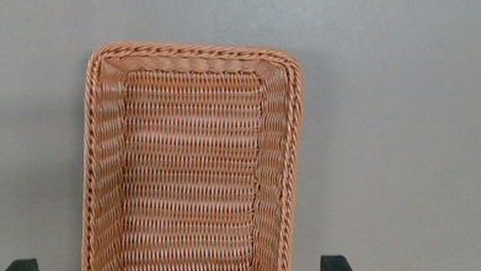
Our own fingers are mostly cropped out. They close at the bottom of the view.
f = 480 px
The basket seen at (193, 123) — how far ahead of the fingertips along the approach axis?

422mm.

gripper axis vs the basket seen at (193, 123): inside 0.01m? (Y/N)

N.

